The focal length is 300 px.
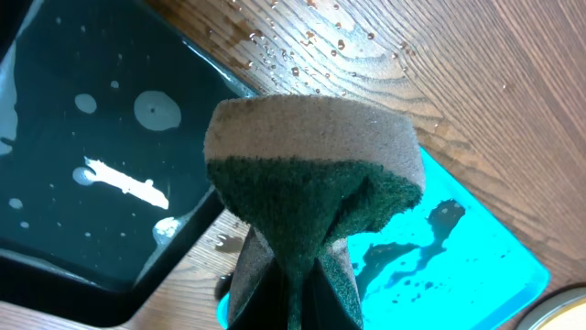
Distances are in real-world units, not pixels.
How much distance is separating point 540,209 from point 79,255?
533 mm

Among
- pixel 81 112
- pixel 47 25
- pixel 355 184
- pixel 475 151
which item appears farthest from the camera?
pixel 475 151

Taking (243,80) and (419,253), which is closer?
(243,80)

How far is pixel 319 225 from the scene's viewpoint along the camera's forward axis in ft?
0.23

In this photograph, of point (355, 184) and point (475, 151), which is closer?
point (355, 184)

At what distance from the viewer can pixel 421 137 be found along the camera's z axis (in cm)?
29.7

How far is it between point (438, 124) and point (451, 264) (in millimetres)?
208

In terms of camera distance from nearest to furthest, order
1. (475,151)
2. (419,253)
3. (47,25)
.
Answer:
(47,25) < (475,151) < (419,253)

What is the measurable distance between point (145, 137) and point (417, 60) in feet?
0.78

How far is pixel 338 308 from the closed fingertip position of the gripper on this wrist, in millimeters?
35

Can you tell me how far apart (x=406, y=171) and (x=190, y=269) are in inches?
12.00

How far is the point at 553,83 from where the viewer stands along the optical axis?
296mm

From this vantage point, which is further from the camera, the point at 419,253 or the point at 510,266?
the point at 510,266

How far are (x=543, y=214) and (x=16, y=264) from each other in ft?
1.94

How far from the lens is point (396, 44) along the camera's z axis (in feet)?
0.82

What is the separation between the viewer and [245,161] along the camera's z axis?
66 millimetres

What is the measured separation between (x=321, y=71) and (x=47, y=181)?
0.24 metres

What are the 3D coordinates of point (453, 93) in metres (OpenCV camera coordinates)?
(0.151, -0.069, 0.280)

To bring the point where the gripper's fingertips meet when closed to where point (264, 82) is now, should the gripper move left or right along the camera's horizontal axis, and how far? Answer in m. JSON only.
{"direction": "left", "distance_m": 0.024}

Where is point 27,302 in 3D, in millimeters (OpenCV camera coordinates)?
(-228, 117, 252)

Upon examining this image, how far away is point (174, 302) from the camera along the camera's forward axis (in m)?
0.34

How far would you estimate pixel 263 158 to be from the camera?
0.215ft

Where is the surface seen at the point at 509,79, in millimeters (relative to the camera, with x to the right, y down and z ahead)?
(208, -83, 284)

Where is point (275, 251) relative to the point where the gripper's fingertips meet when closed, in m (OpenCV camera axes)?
(-0.004, -0.012, -0.020)

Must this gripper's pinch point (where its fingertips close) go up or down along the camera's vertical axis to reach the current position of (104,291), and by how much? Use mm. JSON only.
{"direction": "down", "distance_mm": 93}

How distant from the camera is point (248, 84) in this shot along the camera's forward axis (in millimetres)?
240

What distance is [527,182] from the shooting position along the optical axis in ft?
1.16
